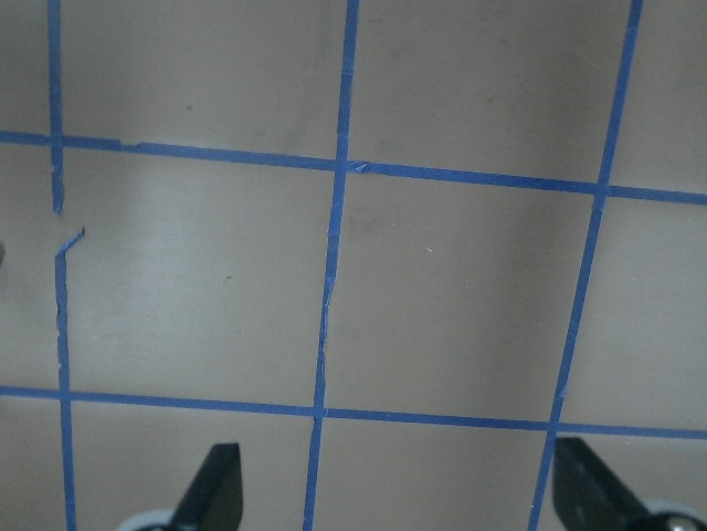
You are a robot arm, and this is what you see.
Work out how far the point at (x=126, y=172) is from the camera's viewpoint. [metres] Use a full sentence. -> The camera sees the point at (x=126, y=172) at a depth of 0.444 meters.
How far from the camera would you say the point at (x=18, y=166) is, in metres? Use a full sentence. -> The point at (x=18, y=166) has a depth from the camera of 0.440 meters.
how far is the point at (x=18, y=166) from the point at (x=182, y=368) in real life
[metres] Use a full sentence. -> The vector from the point at (x=182, y=368) to the point at (x=18, y=166) has a length of 0.228 meters.
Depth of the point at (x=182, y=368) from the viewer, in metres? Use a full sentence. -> From where the picture was taken, the point at (x=182, y=368) is about 0.487 meters away.
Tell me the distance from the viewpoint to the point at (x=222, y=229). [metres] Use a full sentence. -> Looking through the camera, the point at (x=222, y=229) is about 0.459 meters away.
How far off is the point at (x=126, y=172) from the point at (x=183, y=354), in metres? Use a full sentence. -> The segment joining the point at (x=183, y=354) and the point at (x=126, y=172) has a length of 0.173 meters.
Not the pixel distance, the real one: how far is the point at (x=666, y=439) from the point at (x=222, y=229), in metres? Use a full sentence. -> Measured point to point, the point at (x=666, y=439) and the point at (x=222, y=229) are 0.491 meters apart.
